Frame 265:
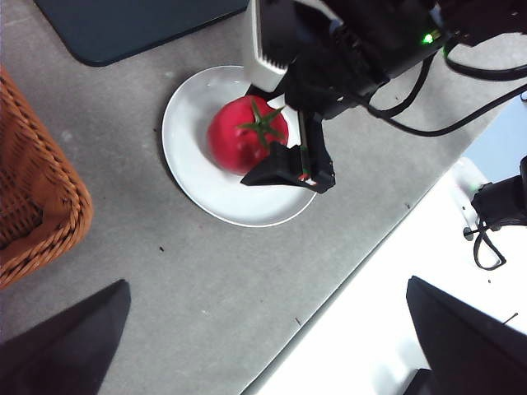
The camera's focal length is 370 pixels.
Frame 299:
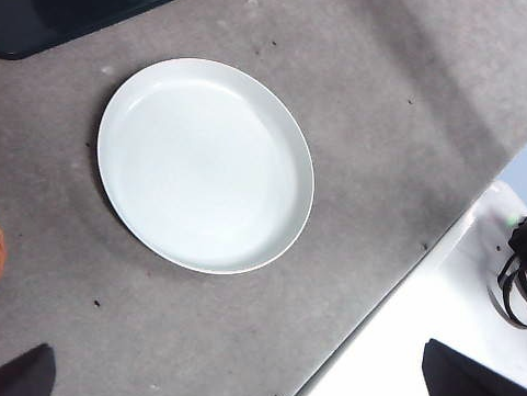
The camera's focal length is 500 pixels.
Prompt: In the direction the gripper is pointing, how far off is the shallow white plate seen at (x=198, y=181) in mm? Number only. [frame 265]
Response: 264

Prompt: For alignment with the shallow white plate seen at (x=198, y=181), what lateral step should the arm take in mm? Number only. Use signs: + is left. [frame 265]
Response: 75

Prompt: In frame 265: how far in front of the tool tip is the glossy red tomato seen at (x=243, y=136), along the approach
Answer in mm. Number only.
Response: 254

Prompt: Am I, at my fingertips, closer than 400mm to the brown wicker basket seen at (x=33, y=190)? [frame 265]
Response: yes

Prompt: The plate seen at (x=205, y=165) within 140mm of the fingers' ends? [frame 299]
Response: no

